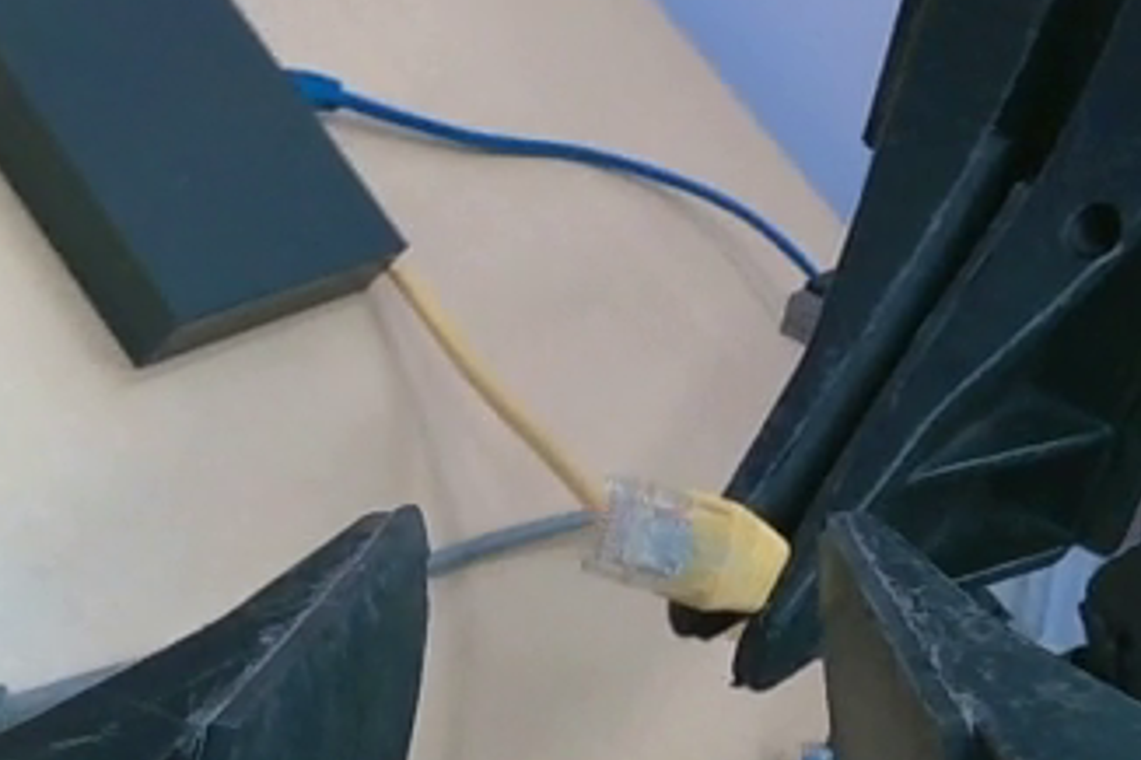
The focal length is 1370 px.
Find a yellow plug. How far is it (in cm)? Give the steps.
Location: (691, 548)
Edge pixels: (672, 600), (706, 497)
Apparent size = sqrt((706 - 672)^2 + (600 - 497)^2) = 108 px
Actual size ≈ 1.4 cm
Distance from the camera = focal length * actual size / apparent size = 1370 * 1.4 / 108 = 17.8 cm
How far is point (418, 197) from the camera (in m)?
0.497
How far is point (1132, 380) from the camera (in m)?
0.218
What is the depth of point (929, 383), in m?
0.192
